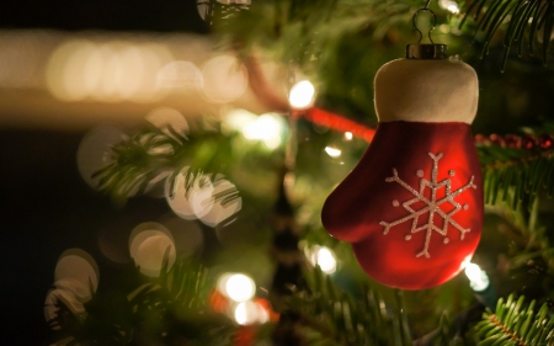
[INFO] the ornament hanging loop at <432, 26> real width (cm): 0.9
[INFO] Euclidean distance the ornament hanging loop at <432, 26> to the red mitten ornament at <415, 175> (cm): 6.3
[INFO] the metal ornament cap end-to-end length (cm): 1.5
